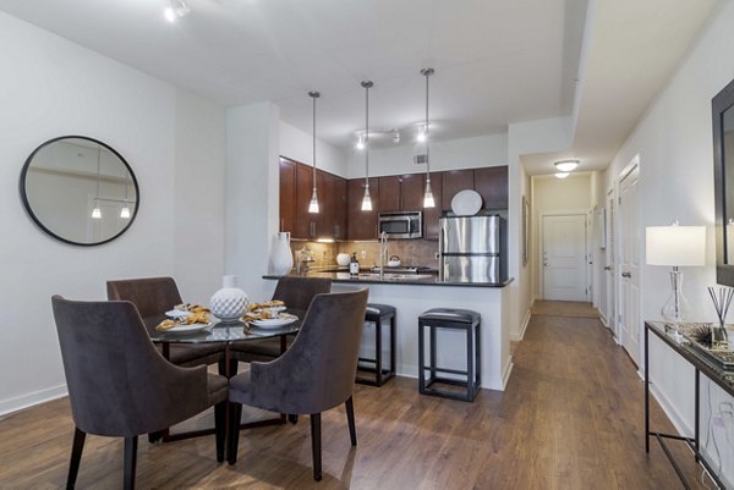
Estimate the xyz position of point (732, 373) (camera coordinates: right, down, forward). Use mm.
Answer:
(1272, 448, 1373)

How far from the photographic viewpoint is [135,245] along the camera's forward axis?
364 cm

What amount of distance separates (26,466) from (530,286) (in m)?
7.36

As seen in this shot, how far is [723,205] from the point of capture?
1.96m

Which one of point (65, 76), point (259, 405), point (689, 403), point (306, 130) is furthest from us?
point (306, 130)

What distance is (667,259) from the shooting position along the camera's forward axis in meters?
2.17

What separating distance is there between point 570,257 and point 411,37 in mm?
7304

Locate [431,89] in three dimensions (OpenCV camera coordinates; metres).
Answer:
(0.66, -1.59, 4.04)

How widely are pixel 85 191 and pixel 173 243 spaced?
92 cm

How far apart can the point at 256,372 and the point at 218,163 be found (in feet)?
10.3

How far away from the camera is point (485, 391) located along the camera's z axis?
3.26 meters

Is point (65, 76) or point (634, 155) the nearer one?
point (65, 76)

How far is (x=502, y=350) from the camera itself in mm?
3369

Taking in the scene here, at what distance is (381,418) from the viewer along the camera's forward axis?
8.97ft

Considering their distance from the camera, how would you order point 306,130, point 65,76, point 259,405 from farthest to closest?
1. point 306,130
2. point 65,76
3. point 259,405

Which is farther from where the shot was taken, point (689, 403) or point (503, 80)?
point (503, 80)

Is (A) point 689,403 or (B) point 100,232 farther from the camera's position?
(B) point 100,232

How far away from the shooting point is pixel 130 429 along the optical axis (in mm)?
1733

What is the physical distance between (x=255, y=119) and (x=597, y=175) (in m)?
5.97

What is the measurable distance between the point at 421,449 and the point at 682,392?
180cm

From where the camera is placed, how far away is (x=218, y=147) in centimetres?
451

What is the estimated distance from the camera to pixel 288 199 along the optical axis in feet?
16.1

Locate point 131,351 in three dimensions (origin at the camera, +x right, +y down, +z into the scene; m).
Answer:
(-1.02, 0.46, 1.70)
